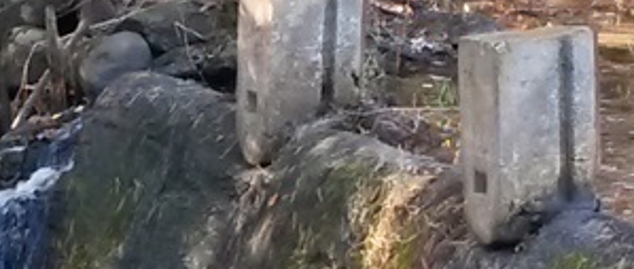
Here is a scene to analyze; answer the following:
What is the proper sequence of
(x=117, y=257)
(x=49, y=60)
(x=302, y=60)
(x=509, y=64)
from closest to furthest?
1. (x=509, y=64)
2. (x=302, y=60)
3. (x=117, y=257)
4. (x=49, y=60)

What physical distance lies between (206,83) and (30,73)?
1179 millimetres

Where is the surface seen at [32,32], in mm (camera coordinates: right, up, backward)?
(-1477, 529, -8759)

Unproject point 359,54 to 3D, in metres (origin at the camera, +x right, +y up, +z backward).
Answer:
(0.15, 0.29, -6.09)

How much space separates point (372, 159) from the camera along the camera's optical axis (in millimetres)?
5583

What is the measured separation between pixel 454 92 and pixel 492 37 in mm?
3808

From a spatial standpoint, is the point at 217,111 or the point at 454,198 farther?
the point at 217,111

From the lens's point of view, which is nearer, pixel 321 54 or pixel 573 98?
pixel 573 98

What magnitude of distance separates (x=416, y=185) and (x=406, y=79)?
3.73 m

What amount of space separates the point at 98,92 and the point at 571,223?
368cm

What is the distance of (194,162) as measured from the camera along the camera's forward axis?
22.2 ft

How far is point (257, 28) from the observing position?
238 inches

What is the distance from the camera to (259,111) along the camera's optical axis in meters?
6.14

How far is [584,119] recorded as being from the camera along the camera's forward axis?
4743 millimetres

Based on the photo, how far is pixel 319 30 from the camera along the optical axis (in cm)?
598

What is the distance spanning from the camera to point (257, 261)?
6.11m

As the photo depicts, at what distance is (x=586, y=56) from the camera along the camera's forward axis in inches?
185

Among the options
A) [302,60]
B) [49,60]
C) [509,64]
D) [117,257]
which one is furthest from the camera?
[49,60]

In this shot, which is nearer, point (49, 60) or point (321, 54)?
point (321, 54)

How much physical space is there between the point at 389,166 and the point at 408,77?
3.59 m

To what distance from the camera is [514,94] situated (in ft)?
15.3

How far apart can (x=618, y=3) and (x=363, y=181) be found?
595cm

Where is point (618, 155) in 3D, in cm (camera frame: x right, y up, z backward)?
(131, -9, -735)
